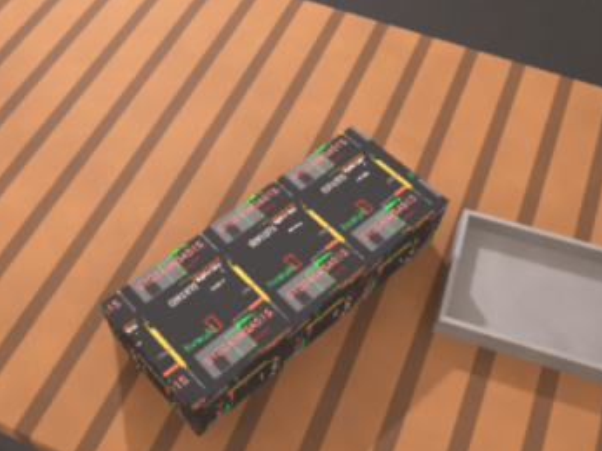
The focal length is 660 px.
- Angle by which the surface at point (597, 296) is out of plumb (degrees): 90
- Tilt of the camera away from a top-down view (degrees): 35
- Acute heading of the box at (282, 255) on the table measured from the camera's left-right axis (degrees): 44
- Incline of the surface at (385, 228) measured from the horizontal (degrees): 0
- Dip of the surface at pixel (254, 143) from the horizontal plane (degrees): 0
